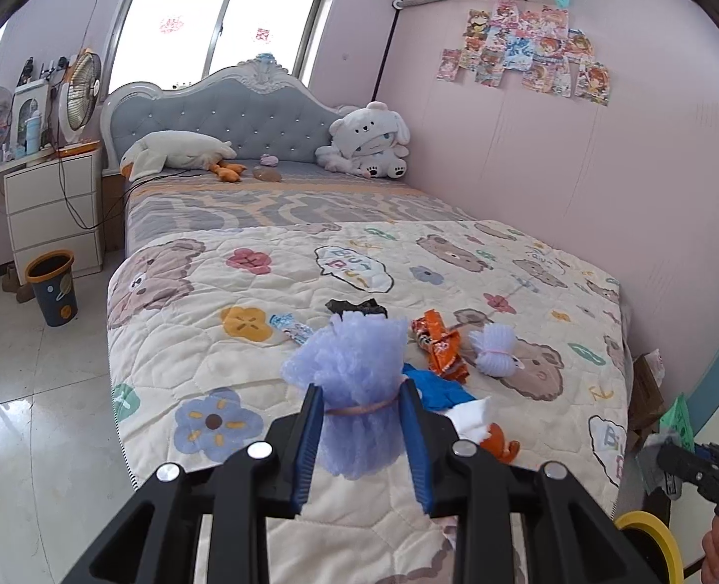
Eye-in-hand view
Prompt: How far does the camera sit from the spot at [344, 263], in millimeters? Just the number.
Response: 618

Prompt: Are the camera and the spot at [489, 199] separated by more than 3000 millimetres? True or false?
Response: False.

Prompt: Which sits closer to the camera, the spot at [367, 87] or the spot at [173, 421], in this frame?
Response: spot at [173, 421]

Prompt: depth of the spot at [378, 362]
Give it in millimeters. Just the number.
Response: 111

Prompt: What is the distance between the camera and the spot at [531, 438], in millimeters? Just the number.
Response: 298

